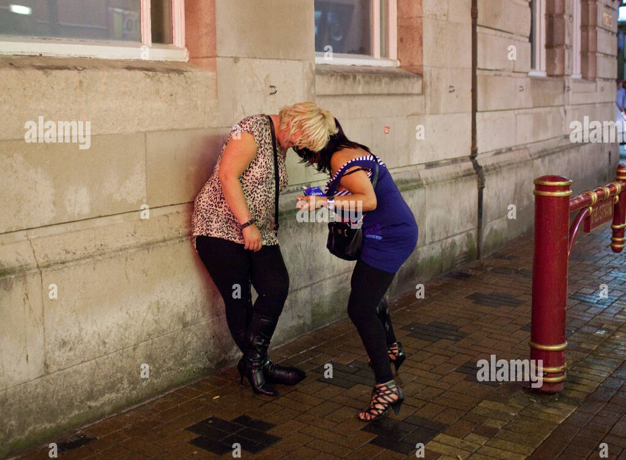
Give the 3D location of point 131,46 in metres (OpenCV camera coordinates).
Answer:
(-1.13, -1.14, 5.24)

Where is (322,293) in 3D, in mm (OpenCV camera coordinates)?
(72, 504, 6588)

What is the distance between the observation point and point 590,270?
8.71m

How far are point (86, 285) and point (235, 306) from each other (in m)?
0.91

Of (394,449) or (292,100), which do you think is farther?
(292,100)

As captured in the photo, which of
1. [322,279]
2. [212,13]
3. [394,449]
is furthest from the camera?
[322,279]

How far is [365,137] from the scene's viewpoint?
23.5 ft

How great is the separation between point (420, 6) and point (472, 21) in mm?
1271

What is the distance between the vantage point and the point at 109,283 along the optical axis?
15.6ft

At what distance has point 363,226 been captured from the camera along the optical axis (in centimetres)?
479

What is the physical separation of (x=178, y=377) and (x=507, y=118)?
6.26m

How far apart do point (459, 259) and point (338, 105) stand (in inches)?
108

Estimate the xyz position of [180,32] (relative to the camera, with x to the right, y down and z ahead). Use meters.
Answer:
(-0.88, -1.31, 5.59)

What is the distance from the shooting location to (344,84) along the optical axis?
684 cm

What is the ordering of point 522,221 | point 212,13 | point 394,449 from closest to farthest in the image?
point 394,449 < point 212,13 < point 522,221

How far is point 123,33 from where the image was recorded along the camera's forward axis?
5.29m

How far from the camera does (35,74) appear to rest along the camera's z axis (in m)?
4.34

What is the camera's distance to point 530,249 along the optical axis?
9871 millimetres

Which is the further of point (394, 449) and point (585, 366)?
point (585, 366)

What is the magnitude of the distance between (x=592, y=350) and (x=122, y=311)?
3352mm

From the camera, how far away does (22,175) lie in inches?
169

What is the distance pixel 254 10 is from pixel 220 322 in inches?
85.1

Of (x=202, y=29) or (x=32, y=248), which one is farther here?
(x=202, y=29)
